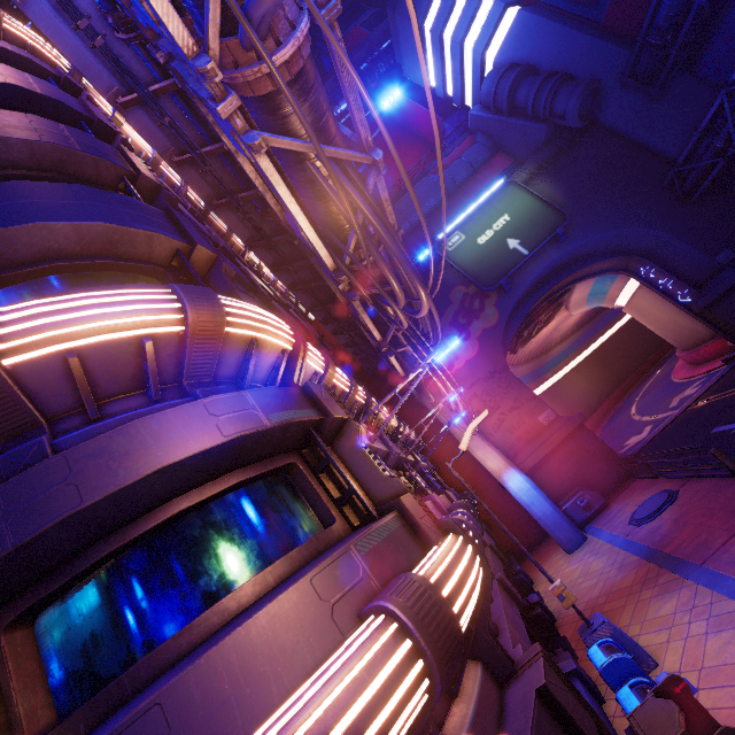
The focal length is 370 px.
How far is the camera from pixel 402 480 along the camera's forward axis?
221 inches

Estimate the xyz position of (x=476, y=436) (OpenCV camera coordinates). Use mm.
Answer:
(6188, 3961, 20953)

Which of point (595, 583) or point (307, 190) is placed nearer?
point (307, 190)

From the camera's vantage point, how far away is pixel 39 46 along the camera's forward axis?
11.4 m

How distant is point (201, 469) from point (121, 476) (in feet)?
2.52

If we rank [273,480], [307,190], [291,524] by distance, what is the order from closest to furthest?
[291,524], [273,480], [307,190]

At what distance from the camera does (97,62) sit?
7176mm

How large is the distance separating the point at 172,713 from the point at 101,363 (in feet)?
11.4

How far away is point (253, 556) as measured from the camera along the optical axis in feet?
13.6

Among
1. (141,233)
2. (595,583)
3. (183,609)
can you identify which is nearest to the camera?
(183,609)

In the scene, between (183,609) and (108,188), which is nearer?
(183,609)

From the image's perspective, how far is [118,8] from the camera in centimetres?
625

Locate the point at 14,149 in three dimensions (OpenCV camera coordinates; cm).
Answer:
(-673, -415, 700)

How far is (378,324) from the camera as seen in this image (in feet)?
46.8

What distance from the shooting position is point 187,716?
271 cm

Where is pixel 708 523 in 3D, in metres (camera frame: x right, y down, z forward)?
(9.81, 4.48, 10.59)

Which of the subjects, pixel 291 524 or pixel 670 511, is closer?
pixel 291 524

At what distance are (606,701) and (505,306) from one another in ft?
68.0

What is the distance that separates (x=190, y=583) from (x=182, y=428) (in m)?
1.60

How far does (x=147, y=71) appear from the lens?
25.6 ft

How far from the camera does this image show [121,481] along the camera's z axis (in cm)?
359

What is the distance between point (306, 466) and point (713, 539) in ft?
37.6

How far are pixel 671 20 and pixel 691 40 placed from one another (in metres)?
1.97
